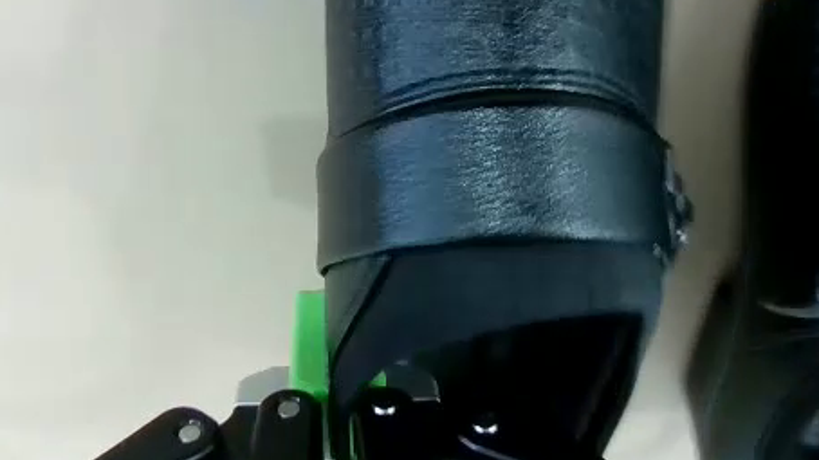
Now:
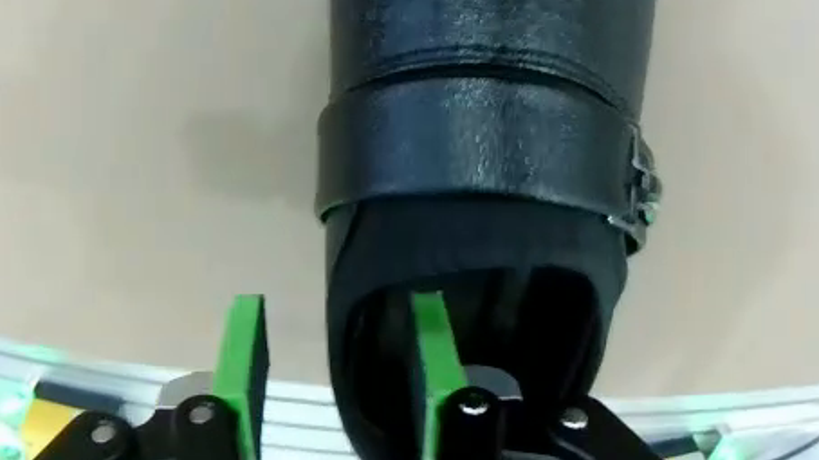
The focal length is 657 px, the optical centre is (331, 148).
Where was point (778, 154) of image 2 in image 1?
[133, 378]
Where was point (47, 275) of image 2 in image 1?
out of view
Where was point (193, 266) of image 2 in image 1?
out of view
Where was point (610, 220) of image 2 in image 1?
on the gripper
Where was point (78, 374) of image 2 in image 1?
out of view
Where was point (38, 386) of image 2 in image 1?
out of view
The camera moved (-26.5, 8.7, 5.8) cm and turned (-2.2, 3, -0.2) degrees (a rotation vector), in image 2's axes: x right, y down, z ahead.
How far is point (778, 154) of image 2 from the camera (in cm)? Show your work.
Match in image 1: (133, 378)
Lens distortion: too large to triangulate
Estimated depth ≈ 20.4 cm
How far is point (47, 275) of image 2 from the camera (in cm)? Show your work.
Match in image 1: out of view, so can't triangulate
Estimated depth ≈ 24.9 cm
